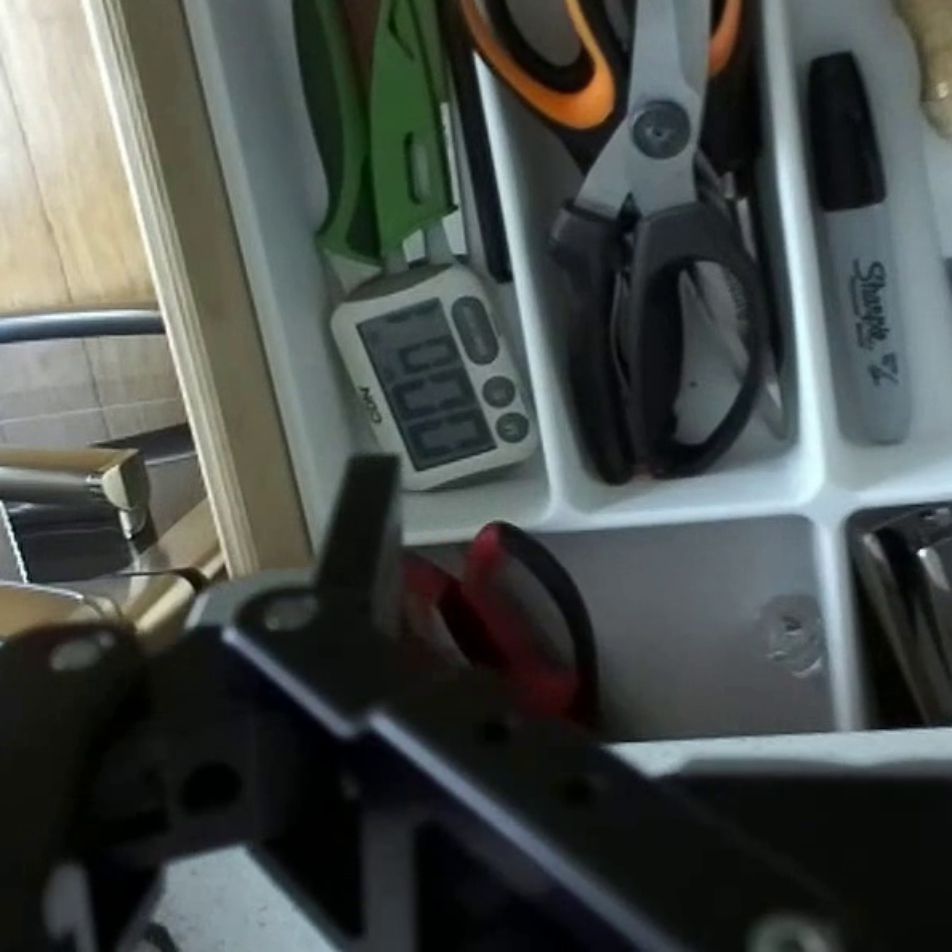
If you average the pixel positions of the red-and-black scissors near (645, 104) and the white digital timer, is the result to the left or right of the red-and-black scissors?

left

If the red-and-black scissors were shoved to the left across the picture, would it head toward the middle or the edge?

the middle

